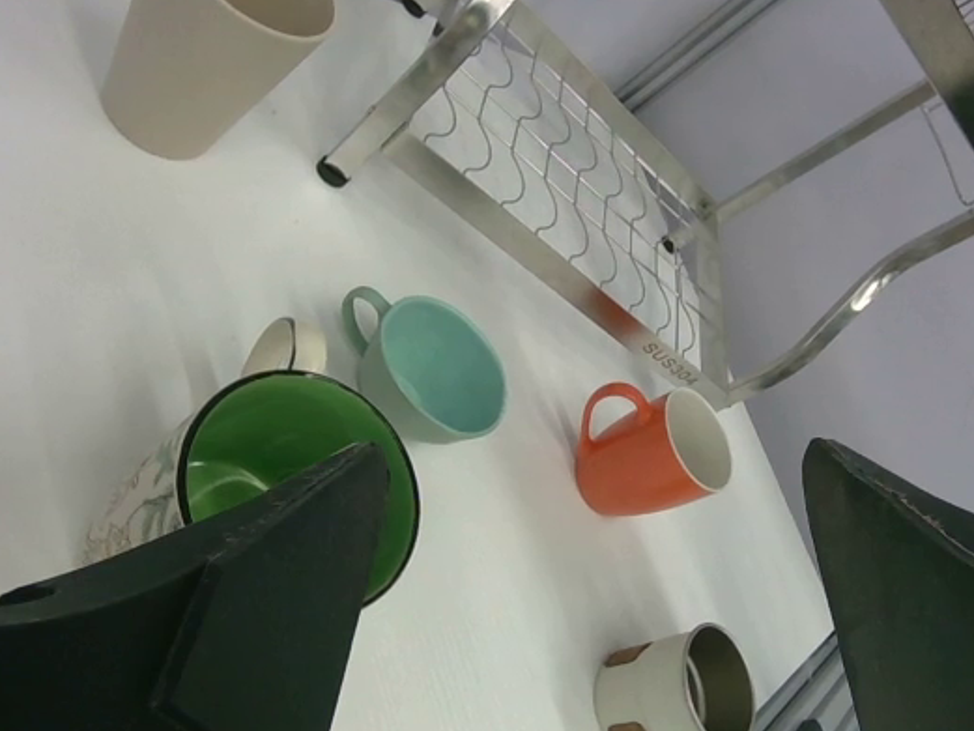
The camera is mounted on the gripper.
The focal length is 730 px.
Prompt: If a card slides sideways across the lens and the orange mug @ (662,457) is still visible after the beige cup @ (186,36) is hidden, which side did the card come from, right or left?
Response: Left

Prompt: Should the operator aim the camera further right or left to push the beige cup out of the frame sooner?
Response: Right

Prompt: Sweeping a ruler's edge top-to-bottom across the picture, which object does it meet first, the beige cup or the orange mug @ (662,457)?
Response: The beige cup

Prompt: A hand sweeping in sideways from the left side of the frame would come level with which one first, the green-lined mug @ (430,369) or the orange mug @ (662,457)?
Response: The green-lined mug

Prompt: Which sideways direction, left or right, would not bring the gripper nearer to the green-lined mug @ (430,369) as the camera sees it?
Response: Right

